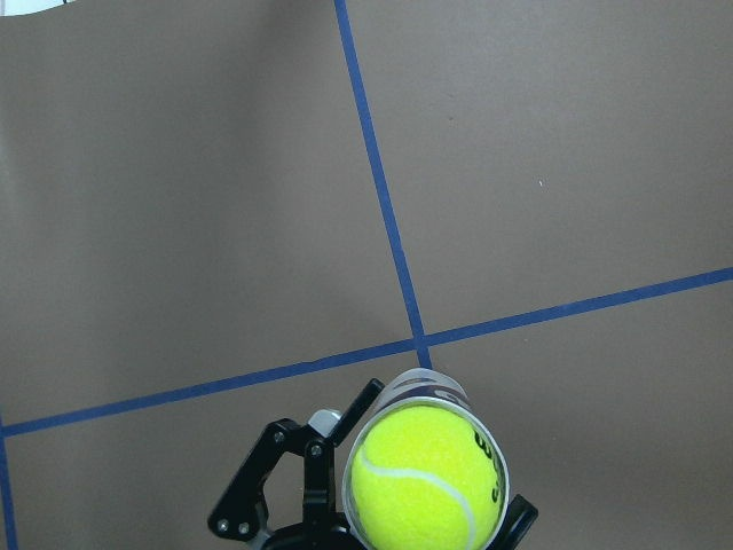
Prompt: Please compute the straight-line distance between point (273, 296) and point (570, 391).
1. 3.0 cm 2. 12.9 cm 3. 6.2 cm 4. 26.7 cm
Response: 4

Prompt: Depth estimate for point (530, 34), please.
1. 47.0 cm 2. 222.8 cm 3. 132.6 cm 4. 78.9 cm
Response: 1

Prompt: what is distance of point (131, 177) to the camera
1. 50.2 cm 2. 32.5 cm
Response: 1

Prompt: Along the viewing direction, how far away is point (570, 391)?
1. 72.1 cm 2. 16.1 cm 3. 26.5 cm 4. 43.7 cm
Response: 4

Prompt: How far does the camera sit from point (544, 103)?
1. 46.3 cm 2. 23.1 cm
Response: 1

